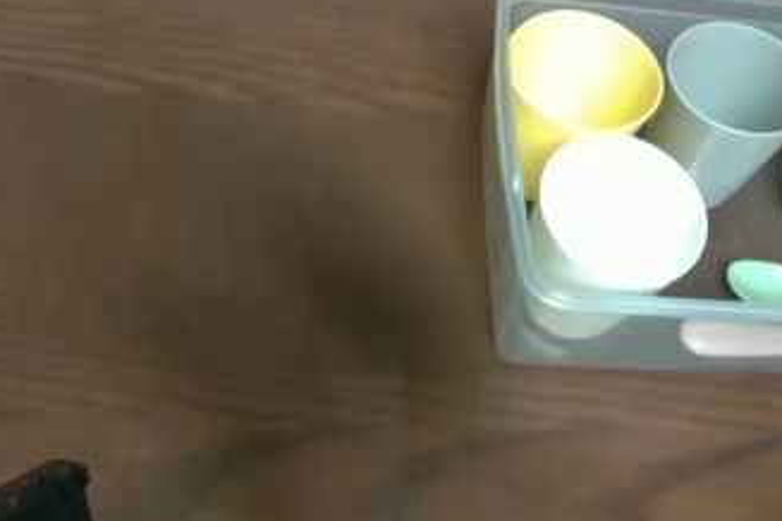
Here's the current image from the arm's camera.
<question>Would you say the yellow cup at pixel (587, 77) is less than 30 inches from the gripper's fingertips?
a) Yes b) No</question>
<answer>a</answer>
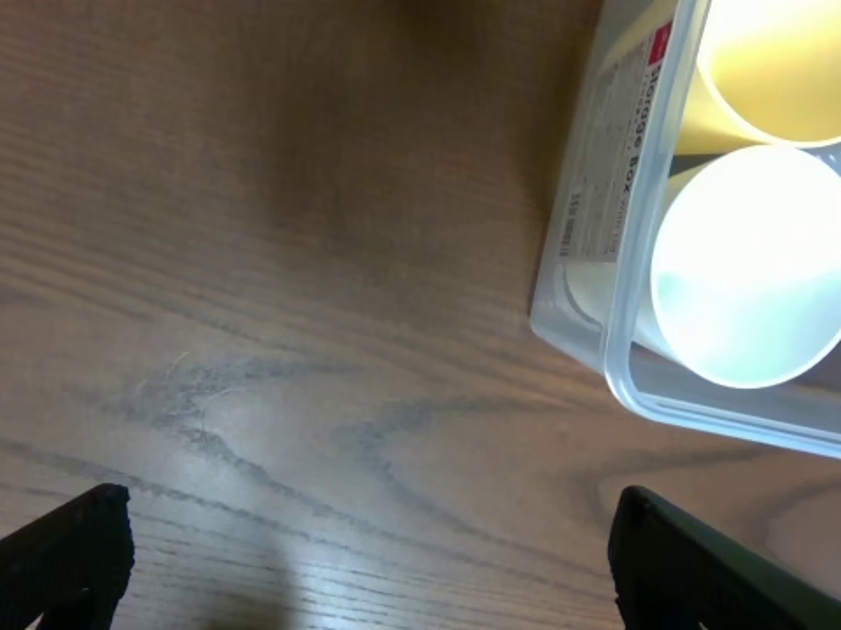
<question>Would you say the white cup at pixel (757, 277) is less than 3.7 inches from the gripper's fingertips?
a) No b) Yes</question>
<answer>a</answer>
